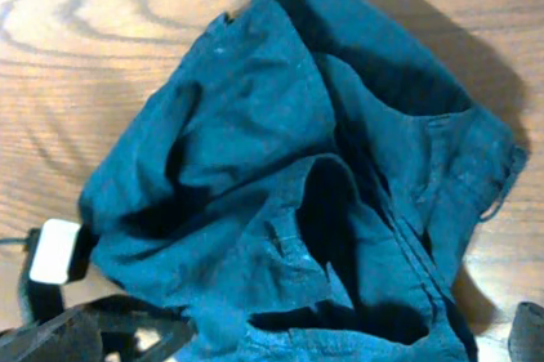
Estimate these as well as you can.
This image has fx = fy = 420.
> Does the hand's line of travel pass the navy cloth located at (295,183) at a distance of 3.9 centimeters or less?
Yes.
> Along the approach vector, what's the offset from the TCP to the navy cloth? Roughly is fine. Tell me briefly.
About 15 centimeters.
